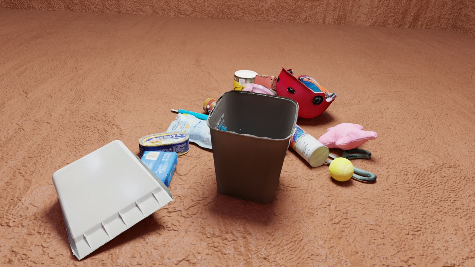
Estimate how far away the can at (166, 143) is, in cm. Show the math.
Edge pixels: (138, 143), (188, 143)
Real size: about 14.8 cm
Apparent size = 188 - 138 = 50 px
Focal length: about 340 px
Distance from the camera = focal length * real size / apparent size = 340 * 14.8 / 50 = 100.6 cm
